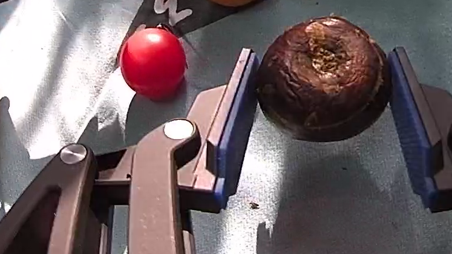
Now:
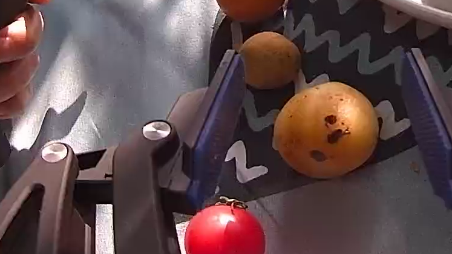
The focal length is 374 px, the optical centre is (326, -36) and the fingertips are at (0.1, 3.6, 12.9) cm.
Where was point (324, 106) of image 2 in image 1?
out of view
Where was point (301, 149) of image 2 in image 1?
out of view
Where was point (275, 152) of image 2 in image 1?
out of view
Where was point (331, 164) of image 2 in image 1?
out of view
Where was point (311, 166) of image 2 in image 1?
out of view
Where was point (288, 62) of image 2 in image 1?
out of view
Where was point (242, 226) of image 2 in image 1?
[166, 43]
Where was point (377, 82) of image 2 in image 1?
out of view
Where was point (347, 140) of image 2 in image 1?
out of view
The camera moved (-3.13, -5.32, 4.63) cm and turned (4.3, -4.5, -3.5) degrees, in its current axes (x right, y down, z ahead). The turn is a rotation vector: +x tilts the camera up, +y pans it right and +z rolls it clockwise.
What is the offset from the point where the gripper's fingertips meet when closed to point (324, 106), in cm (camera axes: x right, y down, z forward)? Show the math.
Same point in image 1: out of view, so can't triangulate
Depth by eye ≈ 12.5 cm
Right of the camera ≈ -0.1 cm
Down from the camera ≈ 5.0 cm
From the fingertips = (right, down, depth) − fingertips = (-0.1, 5.0, 12.5) − (0.1, 3.6, 12.9) = (-0.2, 1.4, -0.4) cm
Between the fingers? maybe
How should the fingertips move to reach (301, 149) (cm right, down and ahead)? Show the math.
Same point in image 1: out of view, so can't triangulate
Depth by eye ≈ 12.1 cm
Right of the camera ≈ -0.9 cm
Down from the camera ≈ 6.6 cm
From the fingertips = (right, down, depth) − fingertips = (-0.9, 6.6, 12.1) − (0.1, 3.6, 12.9) = (-1.0, 3.0, -0.8) cm
Between the fingers? no
